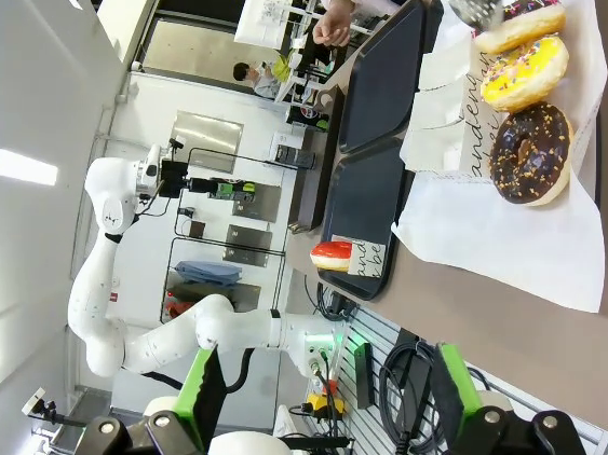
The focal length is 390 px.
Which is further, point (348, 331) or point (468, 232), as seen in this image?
point (348, 331)

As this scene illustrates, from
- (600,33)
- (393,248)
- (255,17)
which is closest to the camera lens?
(600,33)

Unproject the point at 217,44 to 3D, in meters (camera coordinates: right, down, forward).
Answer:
(-0.533, -1.134, 2.223)

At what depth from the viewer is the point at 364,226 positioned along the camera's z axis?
21.16 inches

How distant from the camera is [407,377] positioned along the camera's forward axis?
22.17 inches

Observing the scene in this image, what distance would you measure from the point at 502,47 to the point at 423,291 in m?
0.27

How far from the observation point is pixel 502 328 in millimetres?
302

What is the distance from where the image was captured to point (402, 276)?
0.47 m

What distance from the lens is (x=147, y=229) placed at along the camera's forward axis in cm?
163.4

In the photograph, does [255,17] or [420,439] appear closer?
[420,439]

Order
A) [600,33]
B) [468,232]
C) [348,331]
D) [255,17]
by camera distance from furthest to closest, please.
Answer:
[255,17] > [348,331] > [468,232] > [600,33]

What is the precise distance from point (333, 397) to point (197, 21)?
232.6 cm

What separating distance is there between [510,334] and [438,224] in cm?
13.2

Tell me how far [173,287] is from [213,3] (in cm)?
180.0

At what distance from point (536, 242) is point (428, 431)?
1.183ft

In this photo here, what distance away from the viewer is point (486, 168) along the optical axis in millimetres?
318

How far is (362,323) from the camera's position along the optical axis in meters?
0.74

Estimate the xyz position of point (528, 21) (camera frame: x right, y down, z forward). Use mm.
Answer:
(183, -172, 255)

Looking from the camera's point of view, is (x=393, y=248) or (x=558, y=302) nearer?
(x=558, y=302)

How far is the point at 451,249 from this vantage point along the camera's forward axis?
360 mm

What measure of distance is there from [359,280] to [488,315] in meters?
0.23

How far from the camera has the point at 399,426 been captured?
54.8 centimetres

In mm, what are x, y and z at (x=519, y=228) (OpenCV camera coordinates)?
(177, -1, 291)
